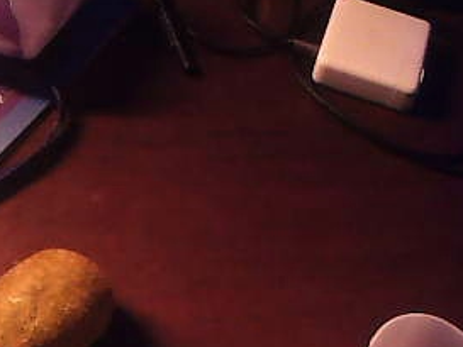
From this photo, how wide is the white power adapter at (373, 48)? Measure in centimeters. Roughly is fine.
About 8 centimeters
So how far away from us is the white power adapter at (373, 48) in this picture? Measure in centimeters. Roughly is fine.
About 58 centimeters
